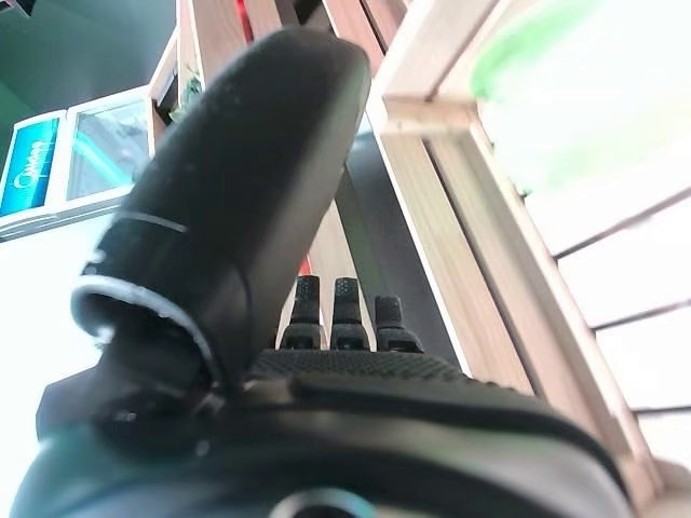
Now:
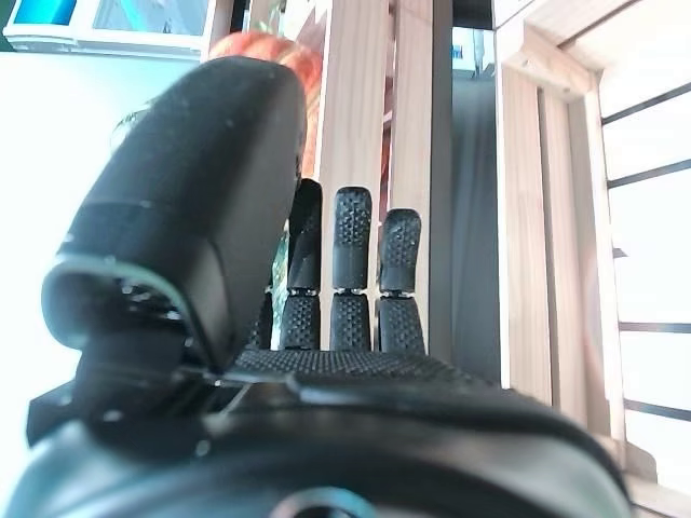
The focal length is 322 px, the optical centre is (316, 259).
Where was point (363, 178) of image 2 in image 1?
hidden
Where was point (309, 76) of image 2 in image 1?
hidden
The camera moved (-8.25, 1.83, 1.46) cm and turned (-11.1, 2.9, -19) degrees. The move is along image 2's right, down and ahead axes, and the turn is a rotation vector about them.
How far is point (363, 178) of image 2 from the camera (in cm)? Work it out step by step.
Match in image 1: hidden, so can't triangulate
Depth by eye ≈ 29.4 cm
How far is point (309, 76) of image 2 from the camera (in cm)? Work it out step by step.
Match in image 1: hidden, so can't triangulate
Depth by eye ≈ 30.0 cm
